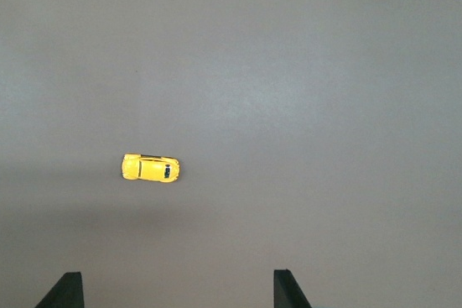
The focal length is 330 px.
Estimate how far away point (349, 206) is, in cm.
62.0
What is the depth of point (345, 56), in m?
0.592
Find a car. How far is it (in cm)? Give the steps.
Location: (149, 168)
Opposite edges: (122, 166), (179, 170)
Span in the image = sqrt((179 - 122)**2 + (170 - 166)**2) = 57 px
Physical span ~ 10.5 cm
Distance = focal length * physical span / span in the image = 330 * 10.5 / 57 = 60.8 cm
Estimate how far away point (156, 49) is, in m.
0.593
